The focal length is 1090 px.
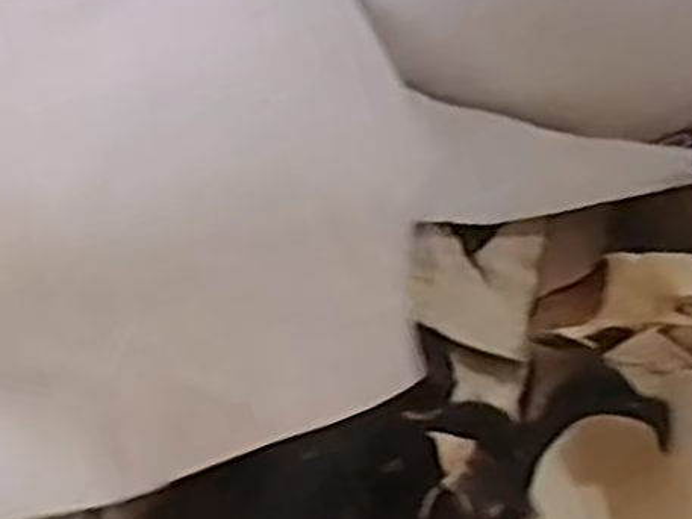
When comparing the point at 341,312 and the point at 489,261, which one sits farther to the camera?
the point at 489,261

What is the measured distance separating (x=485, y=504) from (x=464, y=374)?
135mm

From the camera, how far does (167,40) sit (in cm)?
54.9

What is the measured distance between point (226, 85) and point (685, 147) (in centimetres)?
29.3

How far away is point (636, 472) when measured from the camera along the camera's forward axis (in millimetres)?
507

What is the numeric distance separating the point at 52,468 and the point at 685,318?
0.32 m

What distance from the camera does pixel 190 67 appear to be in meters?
0.55

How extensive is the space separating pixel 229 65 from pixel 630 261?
242mm

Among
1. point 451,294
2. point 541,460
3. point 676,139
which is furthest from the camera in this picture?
point 676,139

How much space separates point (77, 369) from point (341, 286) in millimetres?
126

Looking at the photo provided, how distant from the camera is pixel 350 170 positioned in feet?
1.84

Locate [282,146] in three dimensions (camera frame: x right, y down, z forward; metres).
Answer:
(-0.032, -0.058, 0.559)

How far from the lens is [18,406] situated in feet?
1.57

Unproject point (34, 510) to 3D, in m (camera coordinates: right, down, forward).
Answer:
(-0.133, 0.108, 0.469)

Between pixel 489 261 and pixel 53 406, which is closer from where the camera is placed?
pixel 53 406

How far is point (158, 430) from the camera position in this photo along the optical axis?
0.48 metres

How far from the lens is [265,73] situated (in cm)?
56.6

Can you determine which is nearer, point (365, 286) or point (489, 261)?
point (365, 286)

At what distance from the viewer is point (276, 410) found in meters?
0.47

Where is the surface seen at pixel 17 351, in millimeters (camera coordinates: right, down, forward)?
(-143, 40, 480)

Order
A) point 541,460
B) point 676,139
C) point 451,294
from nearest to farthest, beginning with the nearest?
point 541,460 < point 451,294 < point 676,139

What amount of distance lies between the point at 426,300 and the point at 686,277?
0.14 meters

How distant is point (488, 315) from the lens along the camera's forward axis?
61.6 cm
